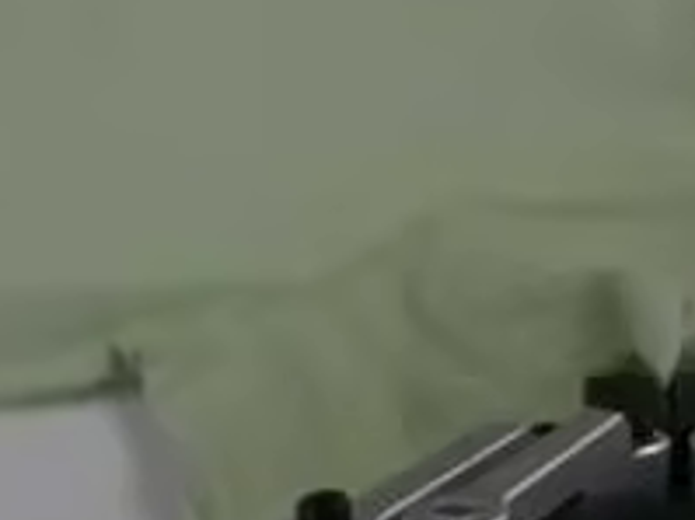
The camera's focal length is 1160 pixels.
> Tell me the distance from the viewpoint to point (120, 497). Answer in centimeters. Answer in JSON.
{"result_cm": 27.3}
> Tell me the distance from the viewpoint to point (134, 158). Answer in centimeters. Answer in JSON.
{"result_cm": 37.6}
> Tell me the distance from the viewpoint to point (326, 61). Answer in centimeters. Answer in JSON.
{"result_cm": 41.0}
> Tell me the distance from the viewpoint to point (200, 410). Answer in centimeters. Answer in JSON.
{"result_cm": 28.5}
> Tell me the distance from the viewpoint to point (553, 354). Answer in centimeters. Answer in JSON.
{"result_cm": 28.1}
